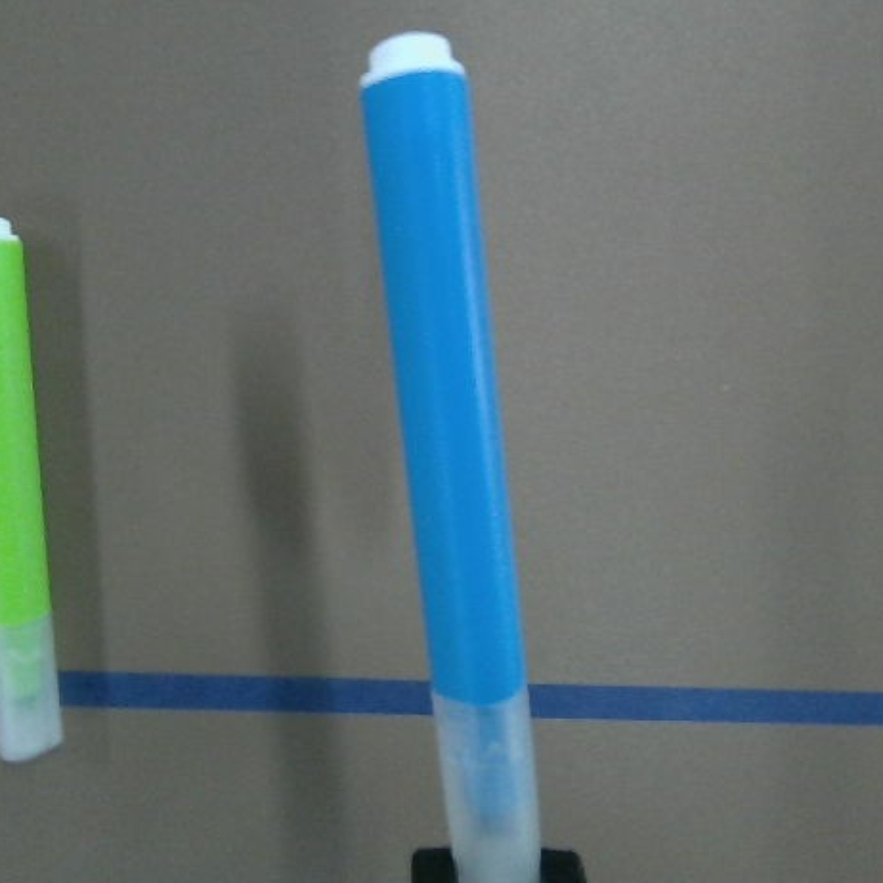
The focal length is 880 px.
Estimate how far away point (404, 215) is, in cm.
11.6
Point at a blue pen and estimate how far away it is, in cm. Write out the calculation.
Position in the image: (415, 90)
Opposite edges: (407, 464), (500, 454)
Apparent size = √((500 - 407)² + (464 - 454)²) = 94 px
True size ≈ 1.3 cm
Depth = focal length · true size / apparent size = 880 · 1.3 / 94 = 12.2 cm
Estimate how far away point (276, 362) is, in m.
0.224
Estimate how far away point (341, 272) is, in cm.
22.2
